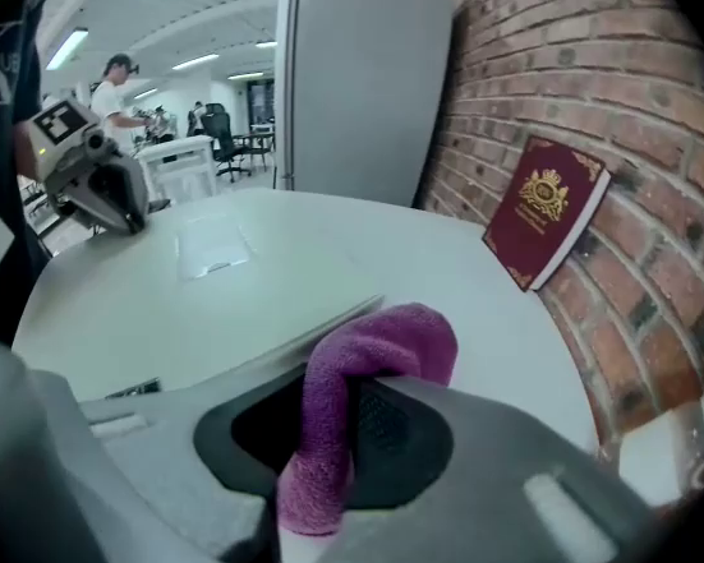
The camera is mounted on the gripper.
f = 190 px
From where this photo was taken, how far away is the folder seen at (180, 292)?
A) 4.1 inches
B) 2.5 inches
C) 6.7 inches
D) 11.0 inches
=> C
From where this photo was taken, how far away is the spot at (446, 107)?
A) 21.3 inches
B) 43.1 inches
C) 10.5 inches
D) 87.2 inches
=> A
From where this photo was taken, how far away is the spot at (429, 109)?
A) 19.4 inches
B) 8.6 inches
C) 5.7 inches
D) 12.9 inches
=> A
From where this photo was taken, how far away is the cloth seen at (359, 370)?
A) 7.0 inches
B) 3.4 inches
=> B
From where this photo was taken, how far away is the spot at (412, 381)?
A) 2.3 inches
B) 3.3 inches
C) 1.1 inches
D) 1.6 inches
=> B
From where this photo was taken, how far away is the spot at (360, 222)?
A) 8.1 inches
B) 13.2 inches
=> B
